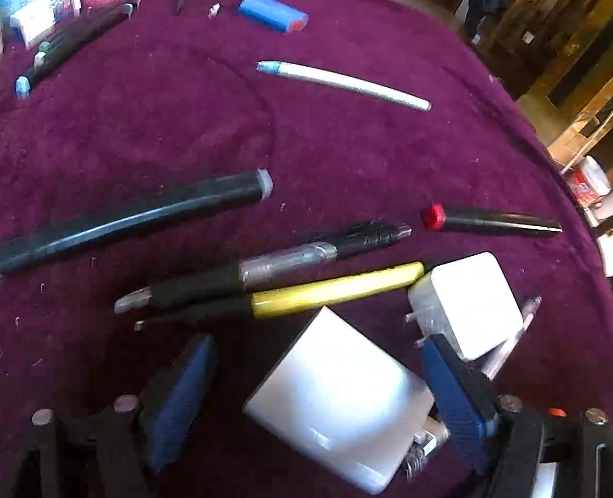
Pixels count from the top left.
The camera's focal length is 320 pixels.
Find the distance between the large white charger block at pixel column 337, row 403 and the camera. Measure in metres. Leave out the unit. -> 0.098
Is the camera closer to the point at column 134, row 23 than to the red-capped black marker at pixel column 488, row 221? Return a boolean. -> false
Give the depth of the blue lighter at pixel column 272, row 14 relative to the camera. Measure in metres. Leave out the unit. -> 0.255
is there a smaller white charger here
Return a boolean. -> true
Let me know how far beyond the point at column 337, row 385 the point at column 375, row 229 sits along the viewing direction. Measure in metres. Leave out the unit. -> 0.060
